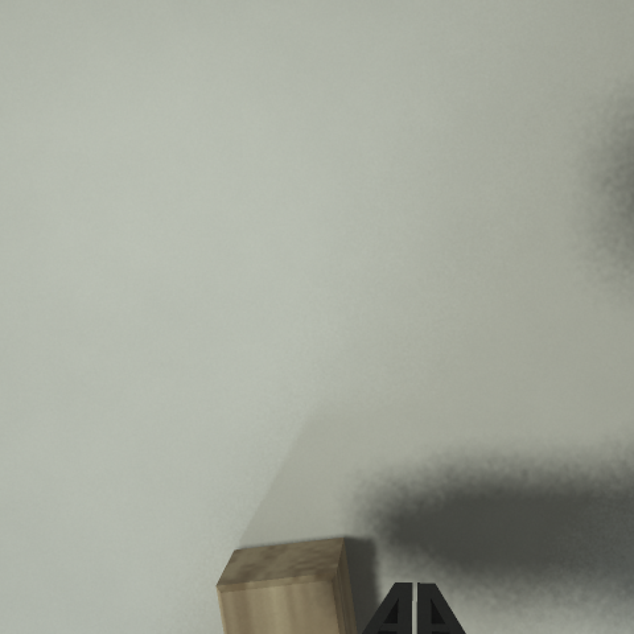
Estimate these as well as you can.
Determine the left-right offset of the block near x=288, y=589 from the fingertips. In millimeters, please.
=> left 32 mm
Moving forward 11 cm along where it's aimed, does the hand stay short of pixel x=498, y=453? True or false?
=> false
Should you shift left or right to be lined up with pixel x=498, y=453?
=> right
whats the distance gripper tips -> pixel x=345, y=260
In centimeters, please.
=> about 8.6 cm
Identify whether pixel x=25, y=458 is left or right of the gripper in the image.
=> left
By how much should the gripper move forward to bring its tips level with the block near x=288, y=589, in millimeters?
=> about 28 mm
